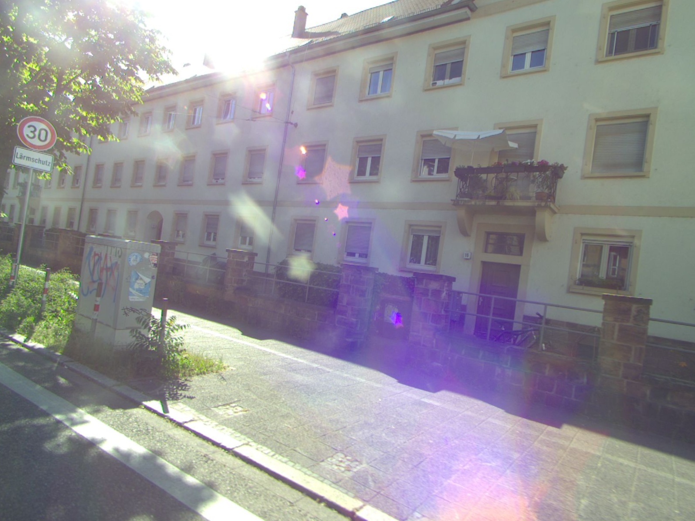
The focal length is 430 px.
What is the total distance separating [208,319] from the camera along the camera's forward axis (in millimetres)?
9649

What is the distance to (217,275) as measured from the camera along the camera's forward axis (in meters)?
19.6

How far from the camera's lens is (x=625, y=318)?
5.64m

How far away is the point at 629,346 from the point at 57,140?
10.2m

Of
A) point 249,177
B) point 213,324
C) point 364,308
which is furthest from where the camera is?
point 249,177

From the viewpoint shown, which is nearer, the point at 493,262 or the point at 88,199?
the point at 493,262

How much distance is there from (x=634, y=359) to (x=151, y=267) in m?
6.80

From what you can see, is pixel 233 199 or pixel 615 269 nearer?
pixel 615 269

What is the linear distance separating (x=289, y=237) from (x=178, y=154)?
10162mm

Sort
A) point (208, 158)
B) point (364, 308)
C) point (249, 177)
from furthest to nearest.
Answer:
point (208, 158) > point (249, 177) > point (364, 308)

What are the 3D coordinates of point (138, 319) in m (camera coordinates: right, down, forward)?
(-3.06, 0.83, 6.26)

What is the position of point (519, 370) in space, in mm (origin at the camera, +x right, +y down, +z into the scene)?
(2557, 1584, 6311)

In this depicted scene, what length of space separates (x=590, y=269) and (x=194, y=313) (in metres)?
10.4

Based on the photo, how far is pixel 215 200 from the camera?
2137cm

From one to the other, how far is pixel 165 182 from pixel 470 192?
18339 millimetres

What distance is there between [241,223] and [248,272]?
10.1m

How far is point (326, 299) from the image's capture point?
9409 mm

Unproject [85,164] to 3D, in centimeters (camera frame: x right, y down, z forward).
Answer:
(-1885, -666, 3118)

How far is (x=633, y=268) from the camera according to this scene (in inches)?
420

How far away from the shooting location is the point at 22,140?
26.2 feet

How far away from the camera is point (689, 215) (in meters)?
10.1

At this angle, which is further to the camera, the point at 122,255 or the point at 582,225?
the point at 582,225

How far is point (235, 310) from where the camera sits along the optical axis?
10.3 metres
